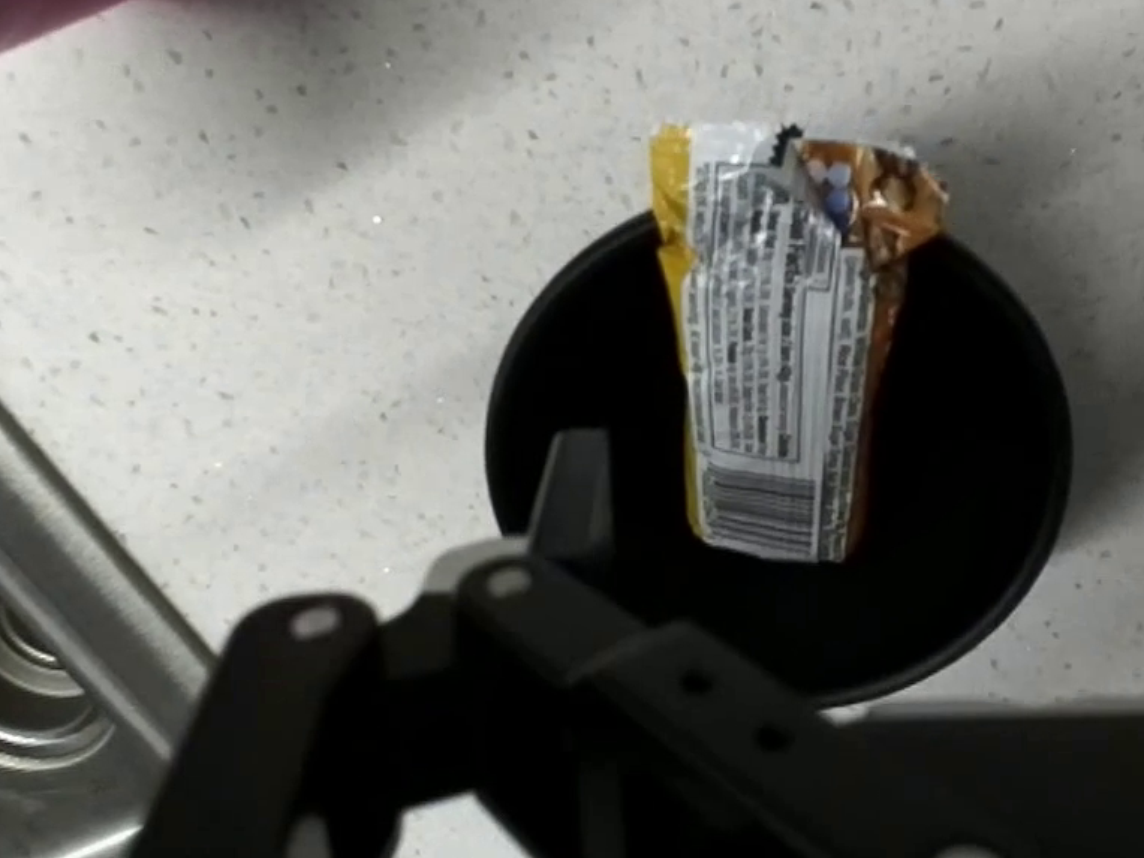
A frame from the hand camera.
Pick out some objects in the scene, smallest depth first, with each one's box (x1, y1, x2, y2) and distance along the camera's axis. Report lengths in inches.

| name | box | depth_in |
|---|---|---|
| snack bar wrapper | [651, 124, 948, 562] | 7.7 |
| black bowl | [485, 216, 1071, 705] | 9.2 |

